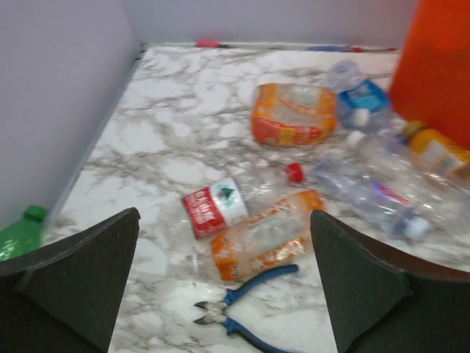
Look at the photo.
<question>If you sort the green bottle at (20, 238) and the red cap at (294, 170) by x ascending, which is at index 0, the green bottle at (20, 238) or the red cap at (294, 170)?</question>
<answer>The green bottle.</answer>
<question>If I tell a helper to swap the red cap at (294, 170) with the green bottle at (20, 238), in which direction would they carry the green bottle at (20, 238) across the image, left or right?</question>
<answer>Right.</answer>
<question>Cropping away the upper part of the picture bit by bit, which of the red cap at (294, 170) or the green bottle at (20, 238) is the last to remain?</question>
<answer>The green bottle.</answer>
